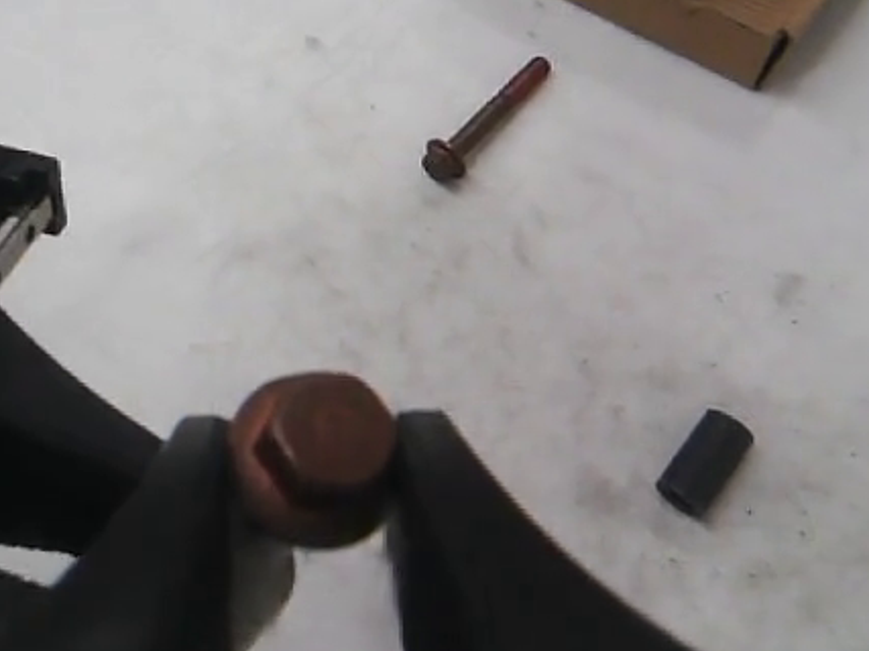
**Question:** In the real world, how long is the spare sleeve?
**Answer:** 1.5 inches

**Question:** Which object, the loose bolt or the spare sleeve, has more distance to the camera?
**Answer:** the loose bolt

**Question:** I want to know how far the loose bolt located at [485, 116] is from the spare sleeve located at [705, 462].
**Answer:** 6.2 inches

